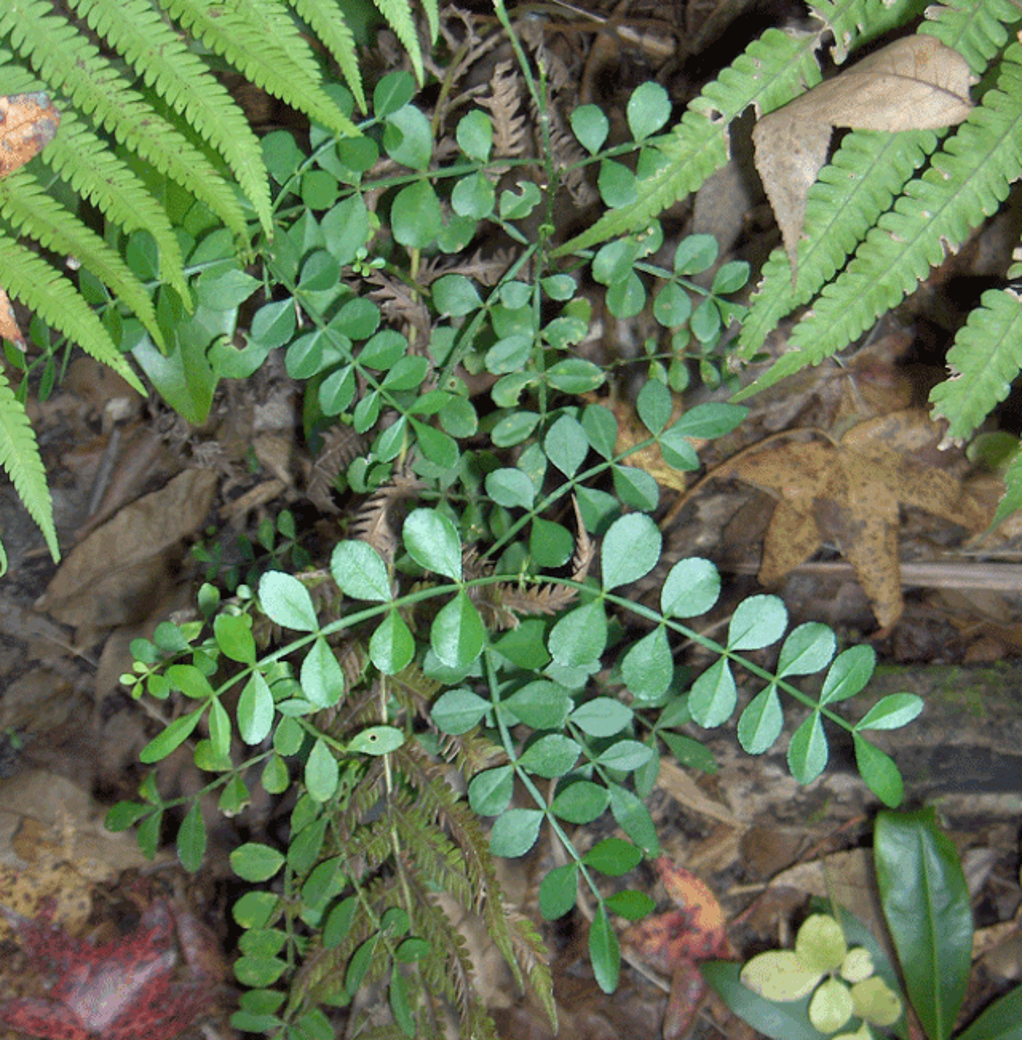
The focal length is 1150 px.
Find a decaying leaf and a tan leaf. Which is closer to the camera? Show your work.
Decaying leaf: pixel (856, 499), depth: about 44.8 cm
Tan leaf: pixel (858, 106), depth: about 30.2 cm
Depths: 30.2 < 44.8
Closer to the camera: tan leaf
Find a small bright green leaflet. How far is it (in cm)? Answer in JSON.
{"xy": [604, 951], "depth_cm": 32.5}
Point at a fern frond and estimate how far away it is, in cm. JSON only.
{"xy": [711, 128], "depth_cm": 31.2}
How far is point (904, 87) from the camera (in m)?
0.30
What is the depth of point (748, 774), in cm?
46.4
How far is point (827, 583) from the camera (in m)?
0.47
